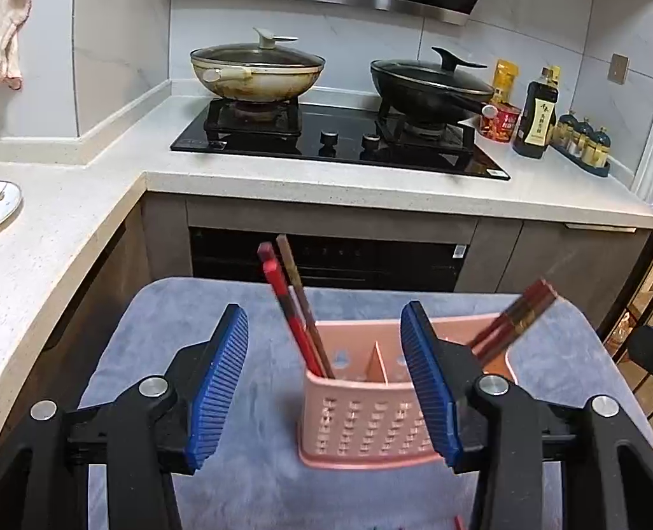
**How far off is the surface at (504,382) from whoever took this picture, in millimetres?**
About 80 millimetres from the camera.

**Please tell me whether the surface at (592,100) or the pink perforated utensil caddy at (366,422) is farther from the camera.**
I'd go with the surface at (592,100).

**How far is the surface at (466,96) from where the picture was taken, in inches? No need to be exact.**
Roughly 30 inches.

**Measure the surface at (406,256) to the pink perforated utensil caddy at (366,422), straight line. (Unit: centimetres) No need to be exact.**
56 centimetres or so.

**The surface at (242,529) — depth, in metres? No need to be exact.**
Roughly 0.28 metres from the viewpoint.

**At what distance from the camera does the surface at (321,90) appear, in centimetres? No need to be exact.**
The depth is 112 centimetres.

